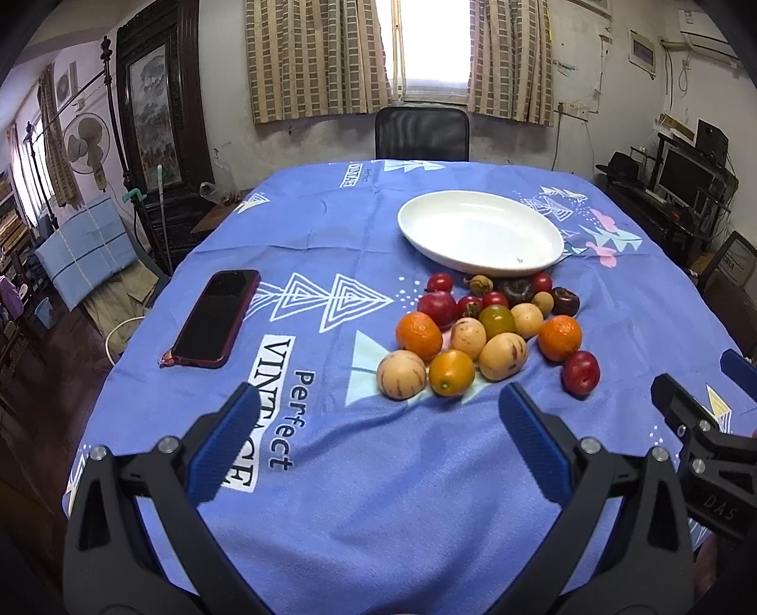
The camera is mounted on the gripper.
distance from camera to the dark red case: 30.5 centimetres
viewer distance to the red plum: 20.6 centimetres
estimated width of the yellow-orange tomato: 3.8 centimetres
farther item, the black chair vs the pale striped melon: The black chair
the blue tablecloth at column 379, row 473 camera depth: 18.6 centimetres
